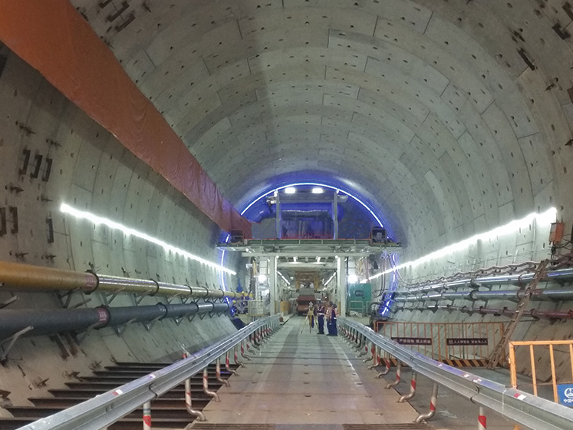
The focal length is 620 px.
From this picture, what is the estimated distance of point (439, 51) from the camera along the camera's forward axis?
45.1 ft

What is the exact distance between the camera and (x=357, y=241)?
101 ft

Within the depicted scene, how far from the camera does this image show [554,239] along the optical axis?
1301 cm

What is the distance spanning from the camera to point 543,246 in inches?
543

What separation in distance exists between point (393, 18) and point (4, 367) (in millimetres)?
10158

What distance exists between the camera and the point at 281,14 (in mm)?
13962

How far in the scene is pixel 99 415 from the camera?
15.9ft

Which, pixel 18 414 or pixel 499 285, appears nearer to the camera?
pixel 18 414

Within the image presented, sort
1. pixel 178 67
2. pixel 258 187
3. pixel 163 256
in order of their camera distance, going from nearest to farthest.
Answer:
pixel 178 67 < pixel 163 256 < pixel 258 187

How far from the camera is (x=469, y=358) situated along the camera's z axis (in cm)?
1623

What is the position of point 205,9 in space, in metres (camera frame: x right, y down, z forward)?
(-1.64, -4.12, 12.41)

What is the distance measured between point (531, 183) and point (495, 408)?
32.9 feet

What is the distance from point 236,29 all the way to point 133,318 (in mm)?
6944

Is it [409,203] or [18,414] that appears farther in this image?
[409,203]

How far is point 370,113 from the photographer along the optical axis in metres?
20.0

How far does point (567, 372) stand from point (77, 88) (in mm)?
9114

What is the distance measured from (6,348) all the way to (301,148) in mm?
19134

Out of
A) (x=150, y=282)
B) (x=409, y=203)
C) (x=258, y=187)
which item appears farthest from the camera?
(x=258, y=187)

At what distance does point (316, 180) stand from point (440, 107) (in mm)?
18629

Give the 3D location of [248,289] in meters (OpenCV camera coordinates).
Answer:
(-2.77, 5.35, 44.66)

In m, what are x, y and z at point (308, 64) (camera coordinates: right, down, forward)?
(0.61, -4.17, 17.20)

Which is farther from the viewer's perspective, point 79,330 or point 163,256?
point 163,256

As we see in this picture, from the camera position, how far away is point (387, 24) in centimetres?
1391
